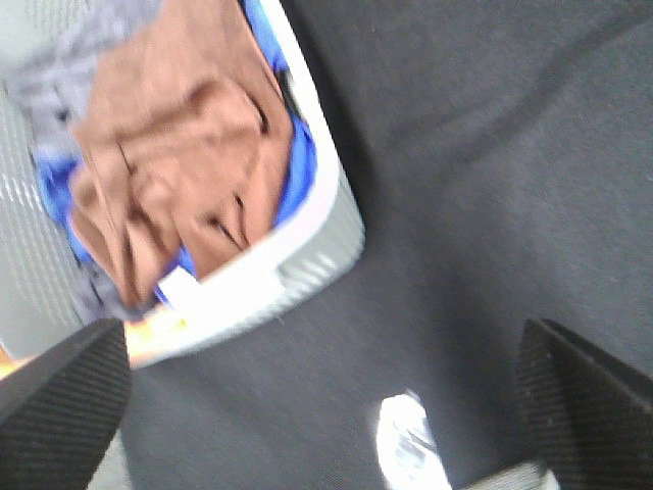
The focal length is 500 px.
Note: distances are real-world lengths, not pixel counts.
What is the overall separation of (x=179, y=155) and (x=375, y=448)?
0.959ft

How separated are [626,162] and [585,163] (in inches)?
1.23

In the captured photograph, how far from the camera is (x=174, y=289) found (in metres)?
0.41

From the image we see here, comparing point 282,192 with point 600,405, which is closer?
point 600,405

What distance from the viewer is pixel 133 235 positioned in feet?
1.30

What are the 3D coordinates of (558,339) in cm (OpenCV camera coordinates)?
(4.9, 2.4, 10.5)

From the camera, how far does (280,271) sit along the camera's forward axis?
31.3cm

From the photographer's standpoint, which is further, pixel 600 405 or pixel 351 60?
pixel 351 60

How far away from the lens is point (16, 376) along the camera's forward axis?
0.09 m

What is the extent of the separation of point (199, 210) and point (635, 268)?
0.35 meters

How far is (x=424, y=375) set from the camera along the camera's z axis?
419 mm

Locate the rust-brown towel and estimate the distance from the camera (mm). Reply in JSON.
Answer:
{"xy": [174, 153], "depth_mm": 424}

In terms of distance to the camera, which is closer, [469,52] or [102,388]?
[102,388]

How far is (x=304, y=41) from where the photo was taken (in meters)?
0.52

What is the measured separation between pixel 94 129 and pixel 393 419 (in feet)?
1.15

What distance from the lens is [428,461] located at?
40.5 cm

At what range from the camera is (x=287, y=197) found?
0.40m

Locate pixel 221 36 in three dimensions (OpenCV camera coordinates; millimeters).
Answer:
(-91, -165, 449)
